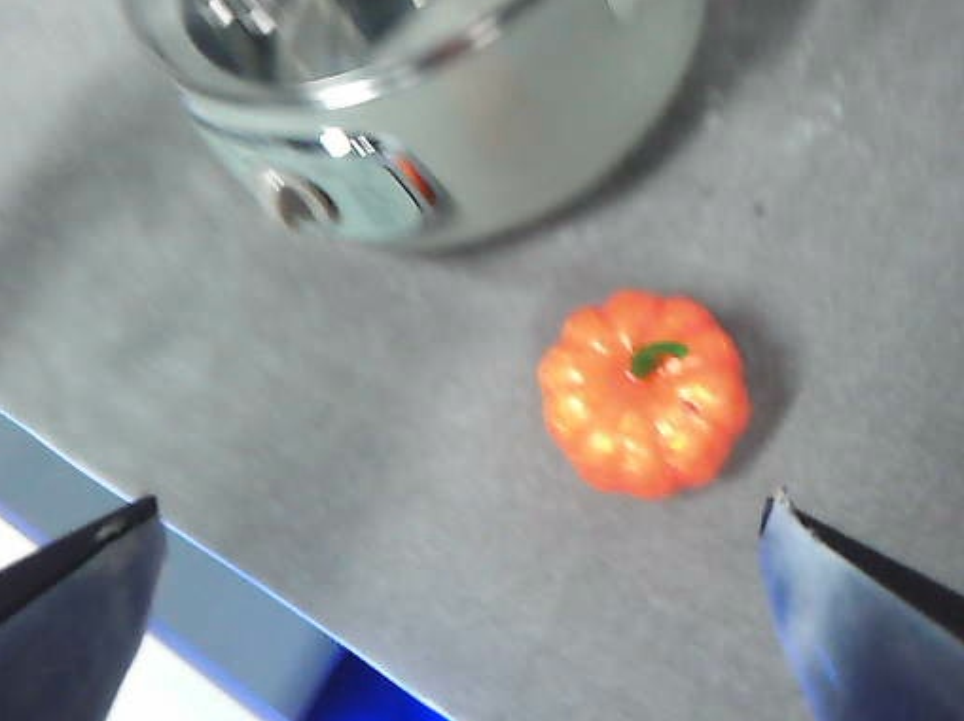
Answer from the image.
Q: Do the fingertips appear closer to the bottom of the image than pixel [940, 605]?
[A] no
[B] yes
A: A
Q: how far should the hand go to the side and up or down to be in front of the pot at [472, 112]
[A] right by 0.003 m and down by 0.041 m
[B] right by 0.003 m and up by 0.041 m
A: B
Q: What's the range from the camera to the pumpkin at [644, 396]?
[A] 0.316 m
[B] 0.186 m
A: A
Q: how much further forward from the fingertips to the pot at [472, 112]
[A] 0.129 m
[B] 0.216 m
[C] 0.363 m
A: B
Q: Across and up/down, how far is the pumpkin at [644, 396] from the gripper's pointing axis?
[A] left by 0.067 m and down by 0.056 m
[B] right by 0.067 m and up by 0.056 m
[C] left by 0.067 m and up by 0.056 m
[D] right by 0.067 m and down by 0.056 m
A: D
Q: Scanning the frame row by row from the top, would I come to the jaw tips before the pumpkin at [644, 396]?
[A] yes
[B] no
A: B
